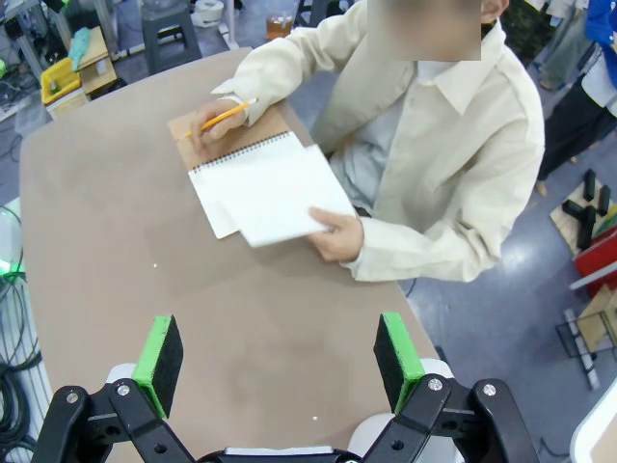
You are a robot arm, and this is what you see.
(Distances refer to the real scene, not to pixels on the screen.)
Prompt: Distance, the spot at (x=513, y=81) to the spot at (x=281, y=422)?
Response: 606 millimetres

Prompt: Distance, the spot at (x=256, y=16) to the spot at (x=522, y=288)?
Response: 2353 millimetres

Prompt: Distance, the spot at (x=412, y=417) to the spot at (x=236, y=432)?
Response: 442 millimetres

Prompt: How far off is the spot at (x=236, y=432) from whoever took this picture?
Response: Estimated at 439 millimetres.

Prompt: Compute the depth of the spot at (x=256, y=16) in camera coordinates.
Response: The camera is 2063 millimetres from the spot at (x=256, y=16).

Prompt: Guess how far the spot at (x=281, y=422) is from the lens.
Response: 451 millimetres, roughly.

Prompt: Estimate how far from the lens the spot at (x=513, y=81) is.
Response: The camera is 427 millimetres from the spot at (x=513, y=81).

